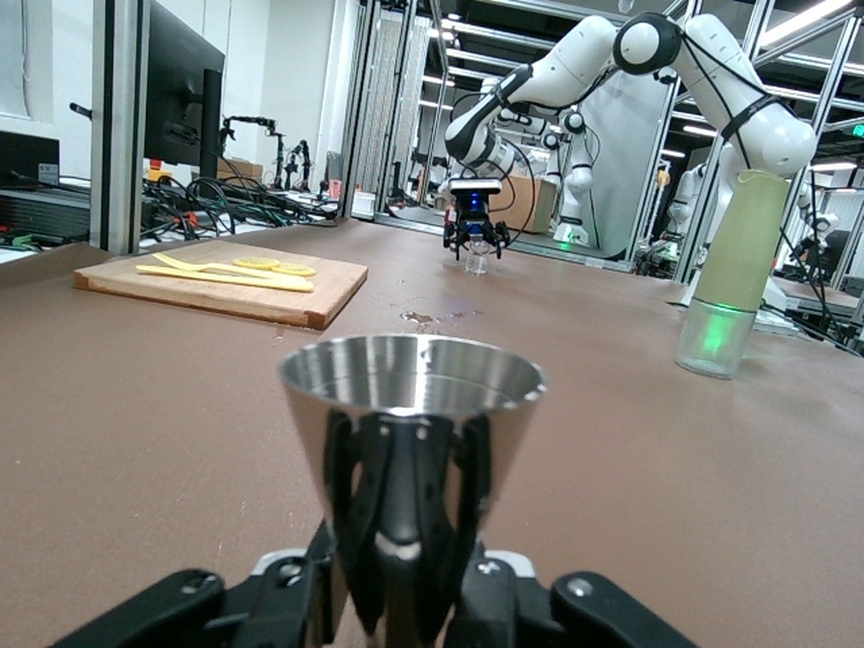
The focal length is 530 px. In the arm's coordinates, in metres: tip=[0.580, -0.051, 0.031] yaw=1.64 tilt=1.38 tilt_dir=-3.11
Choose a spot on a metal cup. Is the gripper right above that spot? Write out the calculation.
Metal cup: pixel (412, 421)
Going straight down, the gripper lands at: (384, 639)
Error right in the image ≈ -0.005 m (measured parallel to the ground, though from here the point appears right of the landing spot)
Error up in the image ≈ -0.066 m (measured parallel to the ground, though from here the point appears above the landing spot)
Image right, in the arm's axes = (cos(yaw), sin(yaw)) = (cos(1.64), sin(1.64)) = (-0.069, 0.998)
Image up, in the arm's axes = (-sin(yaw), cos(yaw)) = (-0.998, -0.069)
Move = error right · image right + error up · image up = -0.005 · (-0.069, 0.998) + (-0.066) · (-0.998, -0.069) = (0.066, 0.000) m
Goal = tip + move = (0.580, -0.051) + (0.066, 0.000) = (0.646, -0.051) m
Length of the move = √(0.066² + 0.000²) = 0.066 m
Lined up (within 0.02 m)? 0.066 ≥ 0.02, so no
